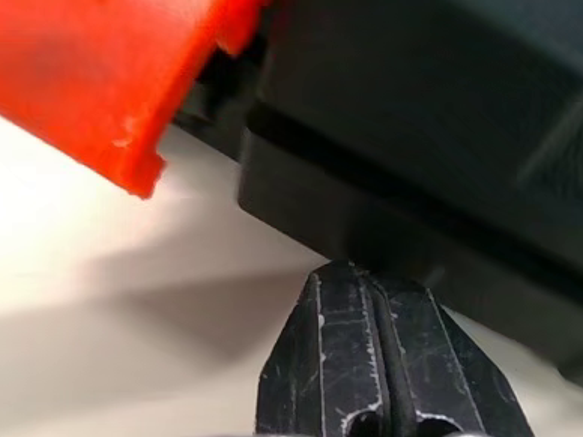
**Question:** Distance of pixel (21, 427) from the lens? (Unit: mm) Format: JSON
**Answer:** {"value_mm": 84}

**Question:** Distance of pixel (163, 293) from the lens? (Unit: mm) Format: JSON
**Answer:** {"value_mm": 98}

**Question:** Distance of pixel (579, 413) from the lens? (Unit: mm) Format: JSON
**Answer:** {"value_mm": 91}

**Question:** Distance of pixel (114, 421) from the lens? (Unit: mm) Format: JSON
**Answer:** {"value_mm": 87}

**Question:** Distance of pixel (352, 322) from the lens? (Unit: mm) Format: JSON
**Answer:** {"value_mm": 69}

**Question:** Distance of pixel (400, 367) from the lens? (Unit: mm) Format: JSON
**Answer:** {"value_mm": 63}

